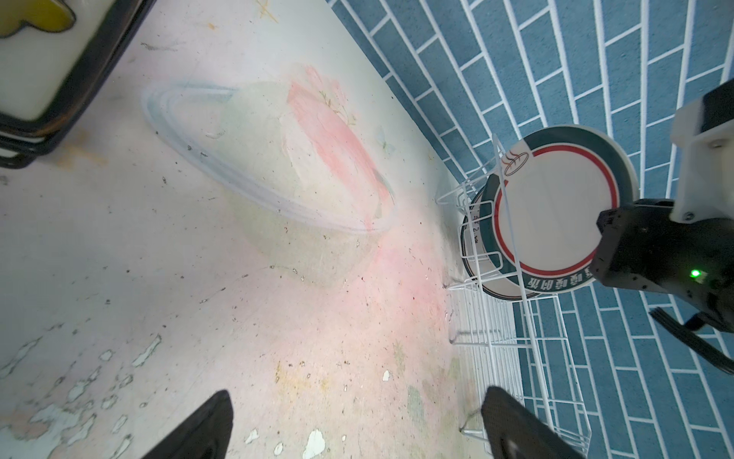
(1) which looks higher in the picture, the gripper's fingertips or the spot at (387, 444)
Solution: The gripper's fingertips.
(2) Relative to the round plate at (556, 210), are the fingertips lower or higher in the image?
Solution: Lower.
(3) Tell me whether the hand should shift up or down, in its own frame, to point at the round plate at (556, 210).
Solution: Down.
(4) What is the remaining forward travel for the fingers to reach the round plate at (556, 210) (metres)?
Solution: Roughly 0.253 metres.
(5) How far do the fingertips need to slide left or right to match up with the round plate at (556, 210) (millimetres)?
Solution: 256 millimetres to the right.
